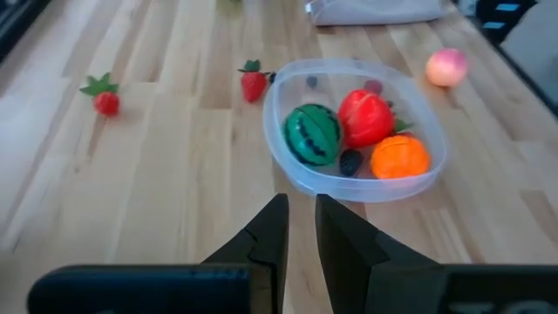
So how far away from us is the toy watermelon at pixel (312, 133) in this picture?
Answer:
242 millimeters or so.
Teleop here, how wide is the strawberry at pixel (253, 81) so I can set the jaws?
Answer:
Somewhere near 30 millimeters.
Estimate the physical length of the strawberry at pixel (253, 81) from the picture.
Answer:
I make the strawberry at pixel (253, 81) about 49 millimeters.
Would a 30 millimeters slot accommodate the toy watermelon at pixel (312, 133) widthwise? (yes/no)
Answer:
no
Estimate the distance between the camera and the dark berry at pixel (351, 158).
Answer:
Looks like 272 millimeters.
